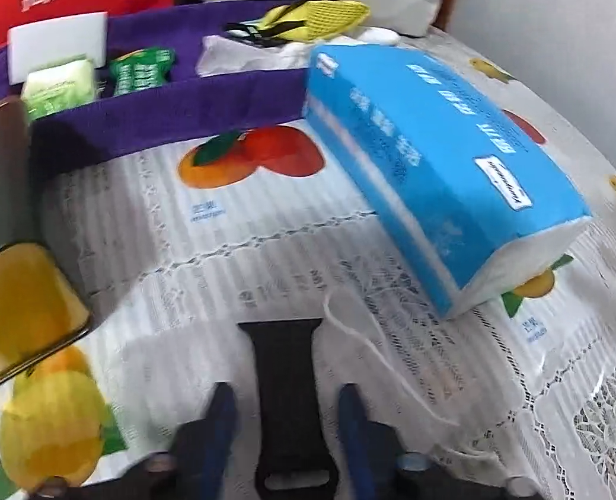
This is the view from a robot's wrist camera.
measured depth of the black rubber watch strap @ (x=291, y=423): 11.6 centimetres.
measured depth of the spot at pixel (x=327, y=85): 18.9 centimetres.
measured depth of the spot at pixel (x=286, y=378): 12.7 centimetres.
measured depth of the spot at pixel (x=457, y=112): 15.5 centimetres.
